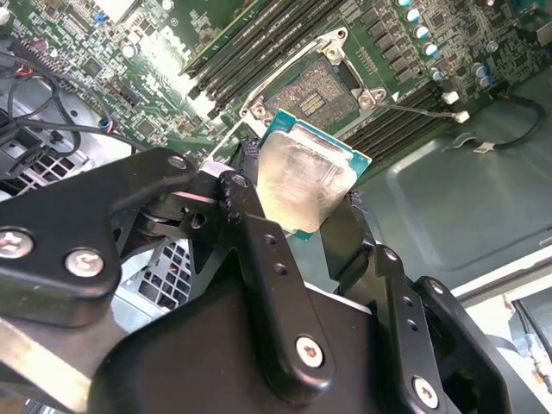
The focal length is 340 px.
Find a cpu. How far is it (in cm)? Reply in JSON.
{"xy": [303, 182], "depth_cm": 14.5}
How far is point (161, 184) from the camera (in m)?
0.093
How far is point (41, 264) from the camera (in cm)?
5.6
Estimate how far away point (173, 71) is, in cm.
26.3
